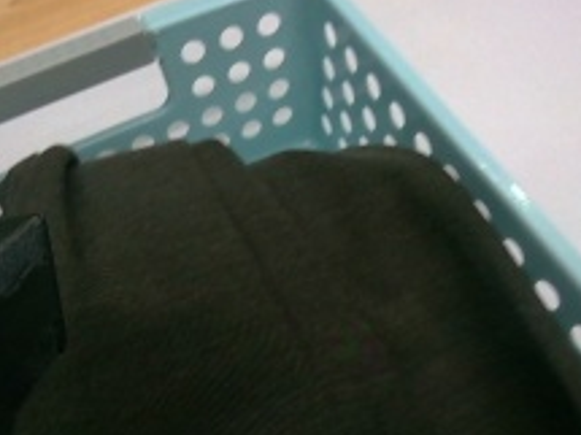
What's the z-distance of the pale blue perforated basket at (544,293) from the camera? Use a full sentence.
The camera depth at the pale blue perforated basket at (544,293) is 15.7 centimeters.
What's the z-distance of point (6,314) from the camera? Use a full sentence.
The camera depth at point (6,314) is 7.6 centimeters.
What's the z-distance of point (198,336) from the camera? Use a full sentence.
The camera depth at point (198,336) is 15.8 centimeters.
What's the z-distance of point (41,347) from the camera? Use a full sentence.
The camera depth at point (41,347) is 8.4 centimeters.
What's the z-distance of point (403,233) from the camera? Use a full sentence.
The camera depth at point (403,233) is 17.8 centimeters.
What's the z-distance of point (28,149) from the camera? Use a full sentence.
The camera depth at point (28,149) is 29.0 centimeters.
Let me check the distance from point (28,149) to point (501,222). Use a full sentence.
From point (28,149) to point (501,222) it is 22.8 centimeters.
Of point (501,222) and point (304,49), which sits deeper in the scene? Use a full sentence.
Of the pair point (501,222) and point (304,49), the one farther out is point (304,49).
